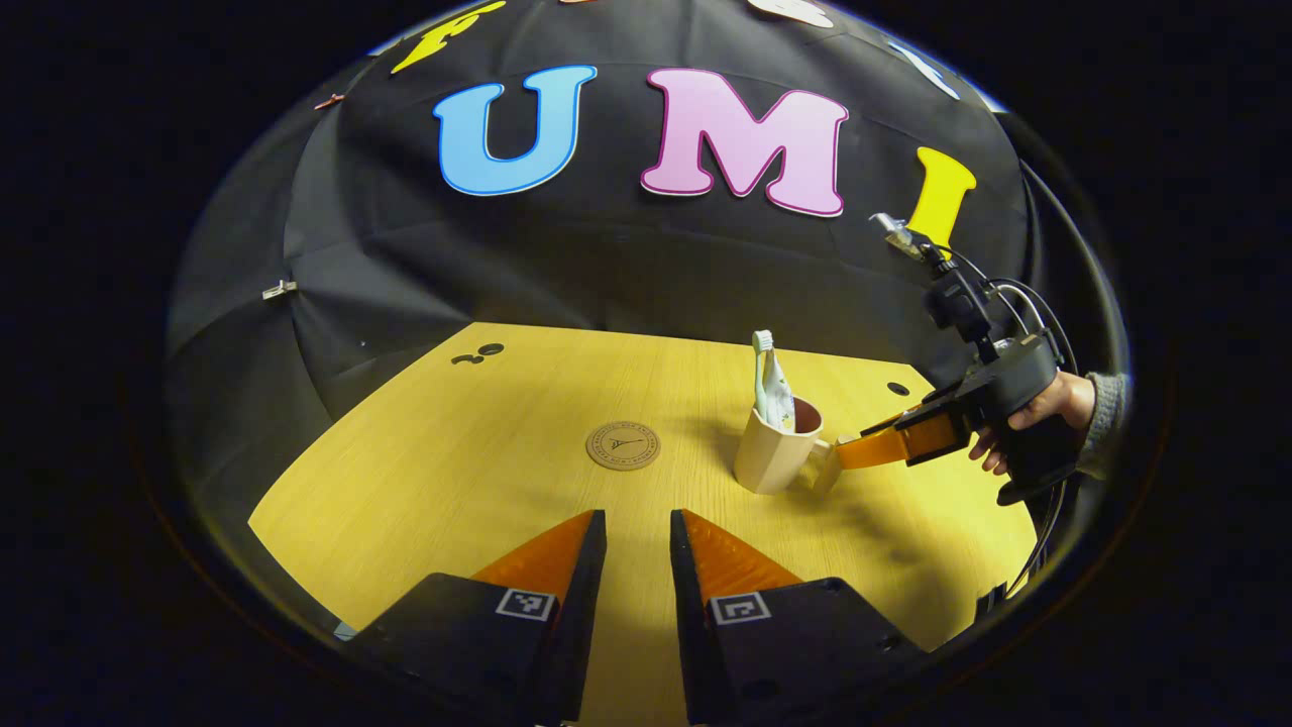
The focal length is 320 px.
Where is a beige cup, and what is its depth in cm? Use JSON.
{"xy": [773, 452], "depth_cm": 27.8}
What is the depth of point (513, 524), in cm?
26.3
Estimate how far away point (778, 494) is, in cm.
30.6
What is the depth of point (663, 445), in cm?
38.0
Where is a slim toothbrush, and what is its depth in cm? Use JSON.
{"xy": [764, 349], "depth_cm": 28.6}
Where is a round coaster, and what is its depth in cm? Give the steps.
Location: (621, 442)
Edge pixels: (586, 445), (659, 445)
Apparent span = 659 - 586 = 73 px
True span ≈ 8.7 cm
Distance = focal length × true span / apparent span = 320 × 8.7 / 73 = 38.1 cm
